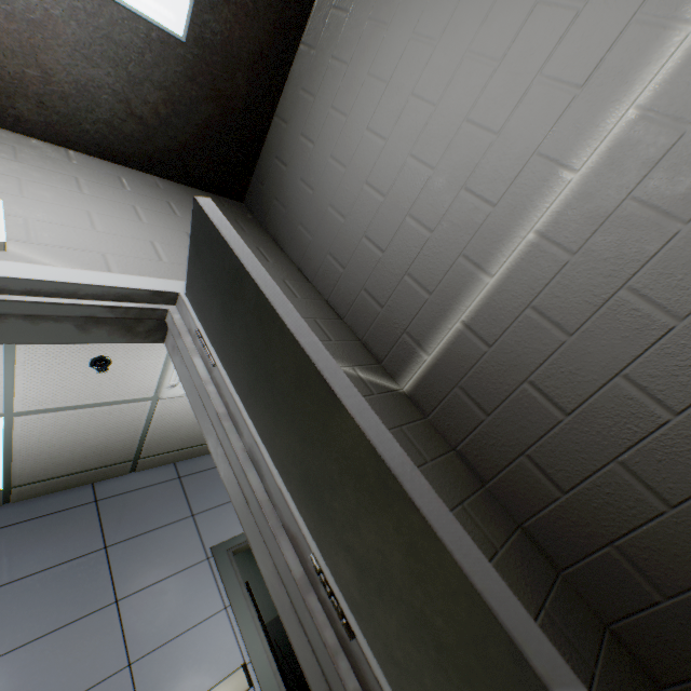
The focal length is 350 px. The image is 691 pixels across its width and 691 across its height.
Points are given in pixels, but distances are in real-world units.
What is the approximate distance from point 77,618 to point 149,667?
2.35ft

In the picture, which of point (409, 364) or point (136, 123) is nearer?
point (409, 364)

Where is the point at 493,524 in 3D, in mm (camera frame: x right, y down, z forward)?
(506, 610, 1179)

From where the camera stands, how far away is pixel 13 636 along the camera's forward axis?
2.59m

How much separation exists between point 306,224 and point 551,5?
133 cm

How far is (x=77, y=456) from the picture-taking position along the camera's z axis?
3.22 m

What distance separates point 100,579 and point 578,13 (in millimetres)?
4709

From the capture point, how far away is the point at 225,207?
88.8 inches

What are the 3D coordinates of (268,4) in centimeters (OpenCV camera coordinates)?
(-41, -181, 184)

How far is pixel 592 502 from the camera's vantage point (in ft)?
3.58

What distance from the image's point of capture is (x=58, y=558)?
3.04 meters

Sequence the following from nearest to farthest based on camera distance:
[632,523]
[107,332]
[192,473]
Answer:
[632,523]
[107,332]
[192,473]

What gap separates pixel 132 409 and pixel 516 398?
129 inches

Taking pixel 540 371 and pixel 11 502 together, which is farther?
pixel 11 502

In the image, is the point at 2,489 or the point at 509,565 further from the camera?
the point at 2,489

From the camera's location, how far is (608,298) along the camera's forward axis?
3.45 feet

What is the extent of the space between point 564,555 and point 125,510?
157 inches

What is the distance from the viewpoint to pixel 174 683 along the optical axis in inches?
110

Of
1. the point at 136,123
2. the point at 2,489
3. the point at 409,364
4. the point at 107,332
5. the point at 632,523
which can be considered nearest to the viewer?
the point at 632,523

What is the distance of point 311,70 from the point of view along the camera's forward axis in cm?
197

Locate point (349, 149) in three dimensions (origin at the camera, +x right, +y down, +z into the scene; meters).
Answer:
(0.02, -1.01, 1.78)

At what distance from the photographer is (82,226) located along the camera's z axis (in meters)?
1.34

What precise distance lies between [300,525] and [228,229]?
0.80 m
